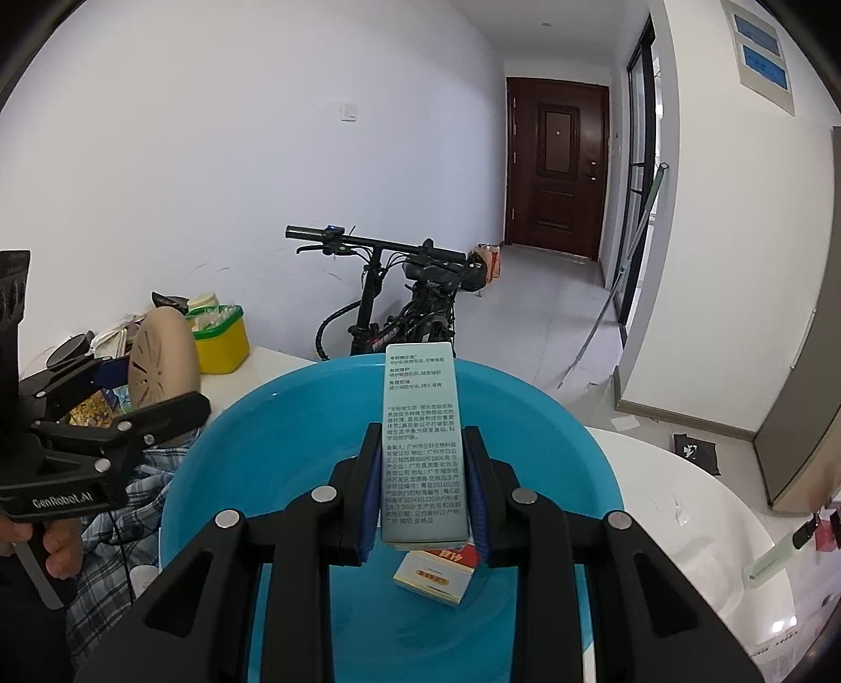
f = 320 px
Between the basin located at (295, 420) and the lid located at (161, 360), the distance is 197 mm.
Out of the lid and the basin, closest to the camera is the lid.
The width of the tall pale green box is 27 mm.
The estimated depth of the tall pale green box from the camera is 105 mm.
